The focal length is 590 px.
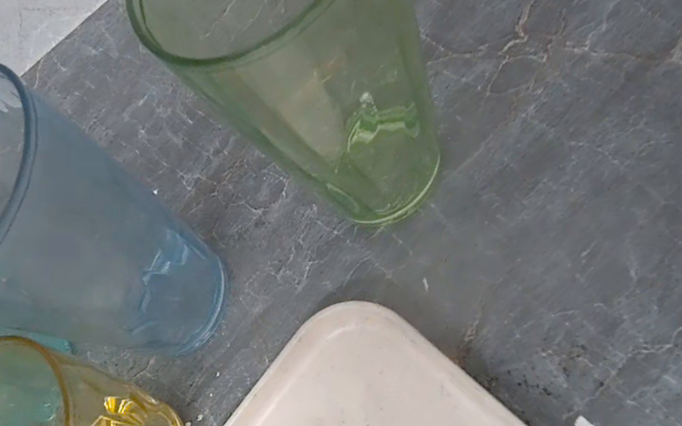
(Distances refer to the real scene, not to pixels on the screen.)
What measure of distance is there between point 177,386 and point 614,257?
0.22 metres

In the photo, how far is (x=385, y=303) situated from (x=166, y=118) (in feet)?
0.61

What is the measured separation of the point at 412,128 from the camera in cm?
23.6

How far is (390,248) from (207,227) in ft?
0.36

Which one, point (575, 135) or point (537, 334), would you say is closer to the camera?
point (537, 334)

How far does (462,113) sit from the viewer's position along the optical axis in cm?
29.6

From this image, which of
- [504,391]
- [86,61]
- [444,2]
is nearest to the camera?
[504,391]

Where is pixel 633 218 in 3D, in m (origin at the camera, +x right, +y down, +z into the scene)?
(0.119, 0.004, 0.247)

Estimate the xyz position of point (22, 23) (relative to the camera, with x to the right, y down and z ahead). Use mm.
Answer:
(-229, -123, 443)

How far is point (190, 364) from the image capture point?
0.992ft

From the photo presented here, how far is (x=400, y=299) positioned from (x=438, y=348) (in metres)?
0.03

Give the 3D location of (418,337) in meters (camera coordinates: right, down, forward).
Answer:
(0.034, 0.053, 0.258)

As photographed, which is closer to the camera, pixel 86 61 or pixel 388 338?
pixel 388 338

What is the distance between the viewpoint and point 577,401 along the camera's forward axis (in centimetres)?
22.7

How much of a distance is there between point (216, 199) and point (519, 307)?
6.89 inches

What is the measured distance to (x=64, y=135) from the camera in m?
0.21

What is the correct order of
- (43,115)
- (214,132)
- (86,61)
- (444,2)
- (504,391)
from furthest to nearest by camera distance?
(86,61), (214,132), (444,2), (504,391), (43,115)

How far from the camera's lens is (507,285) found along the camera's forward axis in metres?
0.26

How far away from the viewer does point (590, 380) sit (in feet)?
0.75

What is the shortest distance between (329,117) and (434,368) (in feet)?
0.37

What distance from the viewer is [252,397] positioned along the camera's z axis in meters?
0.27

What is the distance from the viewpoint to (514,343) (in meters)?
0.24
